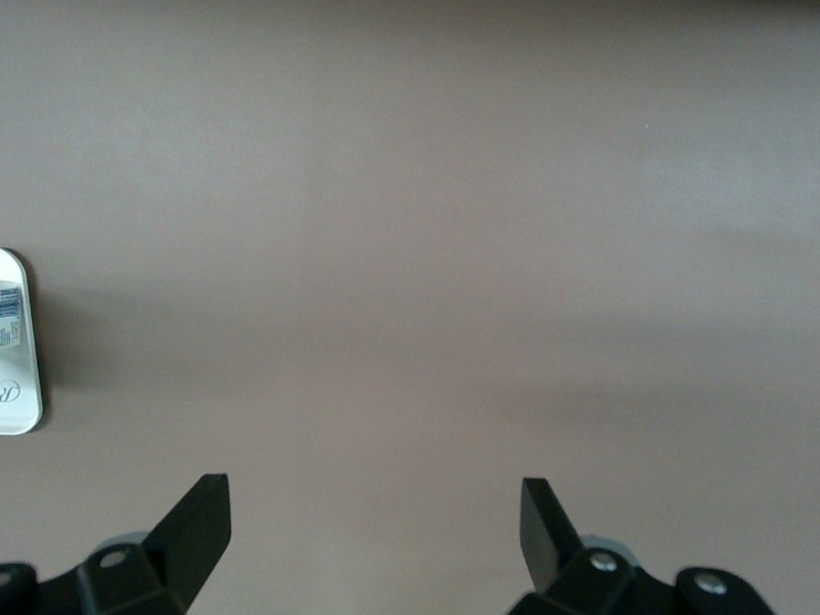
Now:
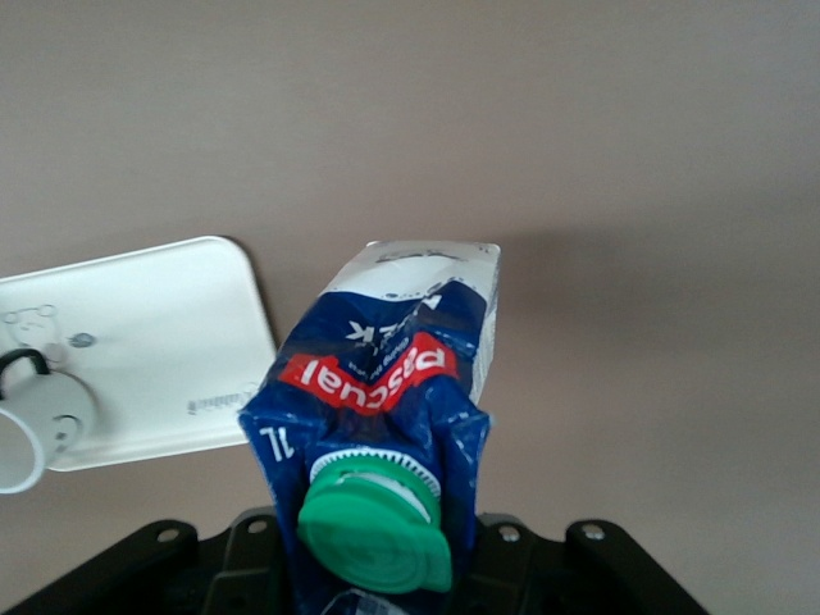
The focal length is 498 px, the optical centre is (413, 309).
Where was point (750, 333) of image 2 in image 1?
[440, 424]
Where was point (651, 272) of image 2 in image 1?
[363, 356]
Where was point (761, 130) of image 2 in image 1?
[456, 262]
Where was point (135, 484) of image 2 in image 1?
out of view
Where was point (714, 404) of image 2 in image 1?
[408, 479]
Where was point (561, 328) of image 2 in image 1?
[286, 388]
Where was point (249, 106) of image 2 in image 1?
[53, 152]
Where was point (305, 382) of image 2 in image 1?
out of view
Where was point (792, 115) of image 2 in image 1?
[479, 256]
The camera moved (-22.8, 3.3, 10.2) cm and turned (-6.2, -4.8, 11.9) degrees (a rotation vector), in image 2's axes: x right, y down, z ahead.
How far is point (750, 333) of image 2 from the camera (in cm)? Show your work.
Match in image 1: (440, 424)
Lens distortion: small
Corrected for the turn = (440, 424) rotated by (6.2, 4.8, -11.9) degrees = (498, 357)
Shift in x = 498 - 750 = -252 px
Pixels from centre = 498 - 413 = 85 px
Depth = (focal length * move right - pixels from centre * move ahead) / shift = (498 * (-22.8) - 85 * 10.2) / (-252) = (-11354.4 - 867) / (-252) = -12221.4 / (-252) = 48.5 cm
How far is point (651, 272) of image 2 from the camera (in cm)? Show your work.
Match in image 1: (363, 356)
Lens distortion: small
Corrected for the turn = (363, 356) rotated by (6.2, 4.8, -11.9) degrees = (410, 307)
Shift in x = 410 - 651 = -241 px
Pixels from centre = 410 - 413 = -3 px
Depth = (focal length * move right - pixels from centre * move ahead) / shift = (498 * (-22.8) - (-3) * 10.2) / (-241) = (-11354.4 - (-30.6)) / (-241) = -11323.8 / (-241) = 47.0 cm
